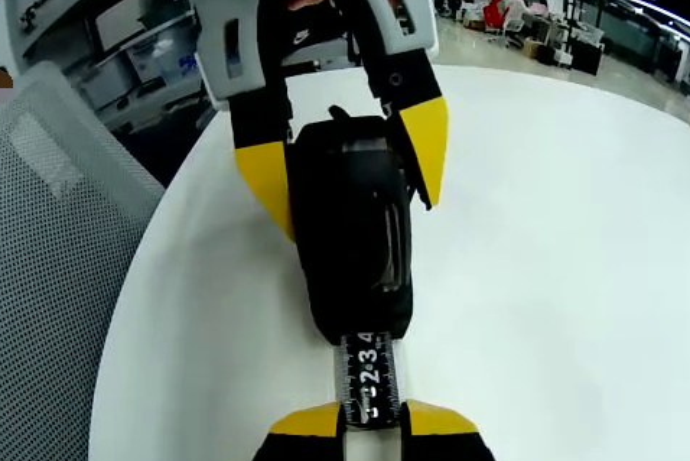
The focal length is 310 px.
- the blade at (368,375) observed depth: 4.8 in.
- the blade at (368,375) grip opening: 0.8 in.
